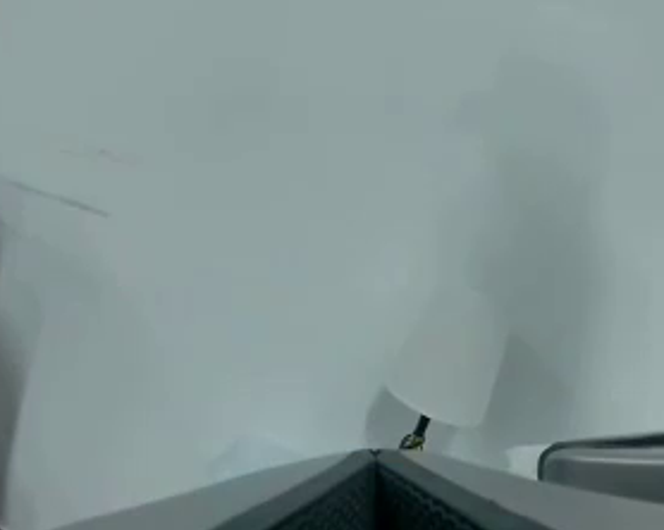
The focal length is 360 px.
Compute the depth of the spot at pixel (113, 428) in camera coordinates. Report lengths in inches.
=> 26.3 in or so.
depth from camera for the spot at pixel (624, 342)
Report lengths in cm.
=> Looks like 56.0 cm.
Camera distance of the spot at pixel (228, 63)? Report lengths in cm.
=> Roughly 64.7 cm from the viewpoint.
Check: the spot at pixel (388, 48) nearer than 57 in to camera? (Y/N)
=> Y
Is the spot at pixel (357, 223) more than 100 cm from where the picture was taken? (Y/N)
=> N
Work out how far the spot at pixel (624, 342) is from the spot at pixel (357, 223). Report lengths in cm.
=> Looks like 57.7 cm.
